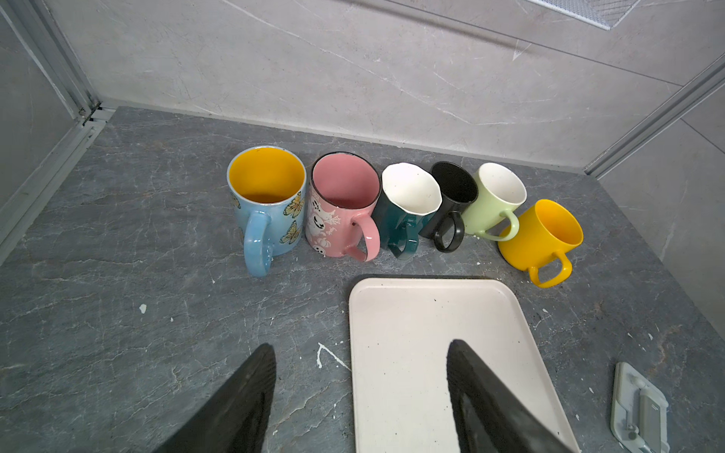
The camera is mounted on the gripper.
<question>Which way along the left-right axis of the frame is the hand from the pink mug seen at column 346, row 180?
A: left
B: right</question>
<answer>B: right</answer>
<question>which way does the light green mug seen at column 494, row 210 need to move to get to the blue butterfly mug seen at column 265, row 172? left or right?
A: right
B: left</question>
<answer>B: left</answer>
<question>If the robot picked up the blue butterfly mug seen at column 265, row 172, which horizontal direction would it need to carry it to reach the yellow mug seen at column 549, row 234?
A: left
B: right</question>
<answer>B: right</answer>
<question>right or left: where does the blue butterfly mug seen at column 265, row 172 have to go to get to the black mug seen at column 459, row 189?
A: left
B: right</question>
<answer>B: right</answer>
